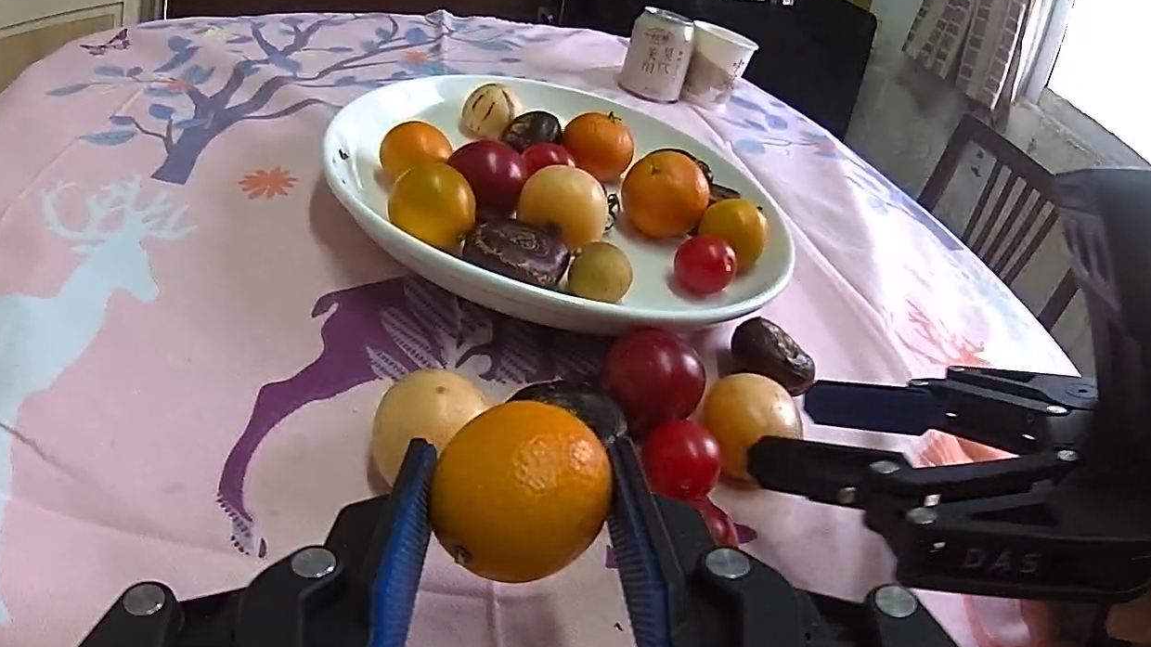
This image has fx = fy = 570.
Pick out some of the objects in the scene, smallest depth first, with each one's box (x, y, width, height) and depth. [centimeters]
- yellow round fruit: [371, 369, 118, 116], 15.7 cm
- red cherry tomato: [640, 421, 81, 80], 17.3 cm
- red cherry tomato: [601, 328, 105, 110], 19.3 cm
- yellow round fruit: [516, 165, 94, 87], 24.9 cm
- red cherry tomato: [674, 236, 63, 60], 25.8 cm
- white plate: [323, 75, 471, 258], 29.0 cm
- red cherry tomato: [522, 143, 54, 35], 30.6 cm
- white can: [618, 7, 76, 95], 51.1 cm
- paper cup: [682, 21, 76, 85], 51.8 cm

